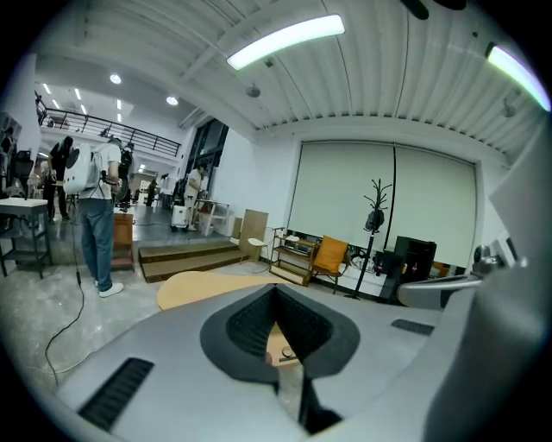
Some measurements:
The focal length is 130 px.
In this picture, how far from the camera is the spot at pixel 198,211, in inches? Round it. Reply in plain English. The camera sees the spot at pixel 198,211 at a depth of 116 inches.
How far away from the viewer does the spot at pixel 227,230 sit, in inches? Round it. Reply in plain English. The estimated depth of the spot at pixel 227,230 from the camera is 115 inches.
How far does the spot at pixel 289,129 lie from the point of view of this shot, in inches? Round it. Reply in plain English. The spot at pixel 289,129 has a depth from the camera of 91 inches.
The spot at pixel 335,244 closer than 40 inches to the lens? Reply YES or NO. NO
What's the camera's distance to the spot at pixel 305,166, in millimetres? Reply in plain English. In camera coordinates, the spot at pixel 305,166 has a depth of 2450 millimetres.
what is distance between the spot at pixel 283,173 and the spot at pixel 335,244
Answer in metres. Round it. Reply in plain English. A straight line from the spot at pixel 283,173 to the spot at pixel 335,244 would be 1.61 metres long.
